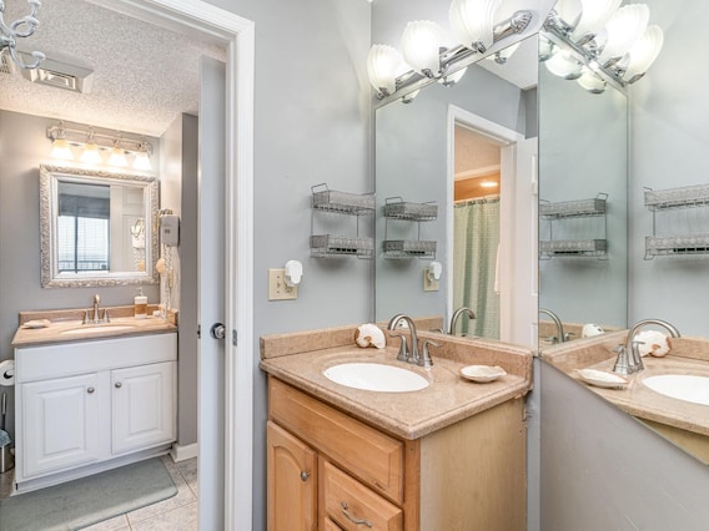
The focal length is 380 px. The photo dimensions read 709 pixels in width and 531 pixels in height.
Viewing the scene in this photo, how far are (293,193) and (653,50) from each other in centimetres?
114

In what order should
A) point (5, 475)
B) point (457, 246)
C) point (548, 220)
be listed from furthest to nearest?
point (5, 475) > point (457, 246) > point (548, 220)

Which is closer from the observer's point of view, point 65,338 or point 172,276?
point 65,338

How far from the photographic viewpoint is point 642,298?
0.75 m

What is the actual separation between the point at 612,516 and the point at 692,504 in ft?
0.91

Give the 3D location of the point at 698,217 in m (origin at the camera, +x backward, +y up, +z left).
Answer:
(-0.63, 0.08, -0.56)

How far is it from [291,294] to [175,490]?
4.85 feet

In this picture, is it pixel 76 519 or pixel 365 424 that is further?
pixel 76 519

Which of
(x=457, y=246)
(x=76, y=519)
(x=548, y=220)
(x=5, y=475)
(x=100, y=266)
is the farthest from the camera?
(x=100, y=266)

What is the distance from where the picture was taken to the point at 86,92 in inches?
85.6

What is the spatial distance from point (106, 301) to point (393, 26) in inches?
101

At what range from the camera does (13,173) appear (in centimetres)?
240

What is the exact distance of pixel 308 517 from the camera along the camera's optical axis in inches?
45.5

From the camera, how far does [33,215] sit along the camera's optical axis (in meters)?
2.46

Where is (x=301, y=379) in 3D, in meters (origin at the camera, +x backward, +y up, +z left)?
(-1.19, -0.36, 0.17)

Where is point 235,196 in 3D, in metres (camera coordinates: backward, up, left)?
(-1.38, 0.25, 0.44)

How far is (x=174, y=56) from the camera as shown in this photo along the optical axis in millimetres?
1837

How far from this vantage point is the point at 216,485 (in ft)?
4.93

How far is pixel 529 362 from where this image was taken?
1.18 m

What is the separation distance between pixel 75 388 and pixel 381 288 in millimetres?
1875

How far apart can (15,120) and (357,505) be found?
3.08 meters

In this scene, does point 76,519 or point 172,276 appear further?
point 172,276

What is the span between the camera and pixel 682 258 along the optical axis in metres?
0.66
